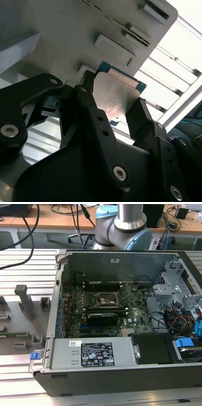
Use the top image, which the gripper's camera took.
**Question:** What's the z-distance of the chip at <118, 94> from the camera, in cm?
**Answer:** about 14.2 cm

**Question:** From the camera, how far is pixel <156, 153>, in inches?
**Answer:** about 3.5 in

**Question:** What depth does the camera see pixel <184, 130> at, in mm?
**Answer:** about 1326 mm

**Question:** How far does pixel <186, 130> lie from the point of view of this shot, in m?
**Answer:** about 1.327 m

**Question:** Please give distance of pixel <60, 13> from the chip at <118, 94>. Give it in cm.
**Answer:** about 13.9 cm

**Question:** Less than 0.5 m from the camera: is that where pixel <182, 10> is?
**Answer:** yes

